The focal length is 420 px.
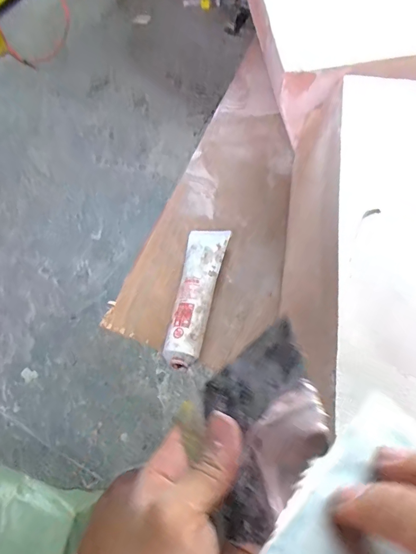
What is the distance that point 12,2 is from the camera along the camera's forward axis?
6.050ft

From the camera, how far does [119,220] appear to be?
4.578 feet

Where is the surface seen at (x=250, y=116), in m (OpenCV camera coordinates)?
(0.059, -0.222, 0.576)

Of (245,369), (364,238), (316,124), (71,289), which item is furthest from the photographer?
(71,289)

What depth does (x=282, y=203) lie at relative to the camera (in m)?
0.51

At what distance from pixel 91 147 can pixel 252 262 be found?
4.079 ft

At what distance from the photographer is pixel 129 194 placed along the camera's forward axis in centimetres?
146.4

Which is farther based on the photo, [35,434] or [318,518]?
[35,434]

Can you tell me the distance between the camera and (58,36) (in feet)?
6.40

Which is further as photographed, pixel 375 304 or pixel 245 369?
pixel 375 304

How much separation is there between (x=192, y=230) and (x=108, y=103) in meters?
1.37

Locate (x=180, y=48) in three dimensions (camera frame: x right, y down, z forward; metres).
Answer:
(-0.110, -0.922, 1.682)

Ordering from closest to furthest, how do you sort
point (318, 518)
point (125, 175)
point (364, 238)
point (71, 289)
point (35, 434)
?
point (318, 518), point (364, 238), point (35, 434), point (71, 289), point (125, 175)

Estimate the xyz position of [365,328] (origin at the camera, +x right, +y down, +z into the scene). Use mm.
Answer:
(107, 35, 285)

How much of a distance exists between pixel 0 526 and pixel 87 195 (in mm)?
977

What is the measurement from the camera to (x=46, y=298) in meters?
1.31

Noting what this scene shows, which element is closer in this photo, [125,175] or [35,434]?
[35,434]

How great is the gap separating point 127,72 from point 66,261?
867 mm

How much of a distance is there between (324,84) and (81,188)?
116.4 cm

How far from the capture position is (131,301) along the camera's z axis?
0.46 metres

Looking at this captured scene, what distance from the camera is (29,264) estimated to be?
52.51 inches

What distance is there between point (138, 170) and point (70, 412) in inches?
33.65

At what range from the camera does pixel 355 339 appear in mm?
282
